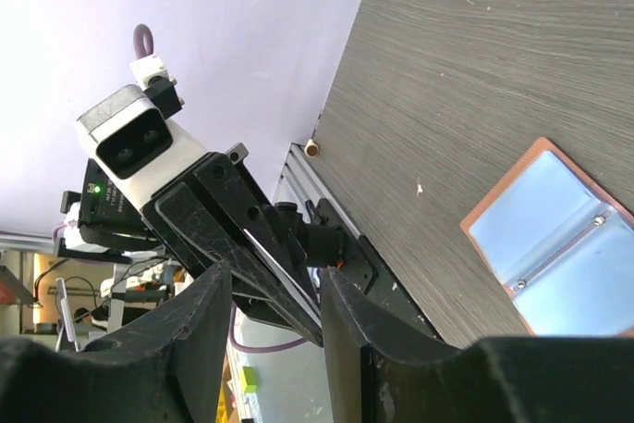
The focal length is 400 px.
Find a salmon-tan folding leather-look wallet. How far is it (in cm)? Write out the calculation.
Position in the image: (579, 263)
Endpoints: (526, 322), (628, 212)
Size in the image = √((628 − 526)² + (322 − 212)²) = 150 px
Actual size ≈ 10.3 cm
Depth = focal length × actual size ÷ size in the image = 400 × 10.3 ÷ 150 = 27.5 cm
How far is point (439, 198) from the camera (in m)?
0.419
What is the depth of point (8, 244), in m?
0.734
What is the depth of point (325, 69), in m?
0.723
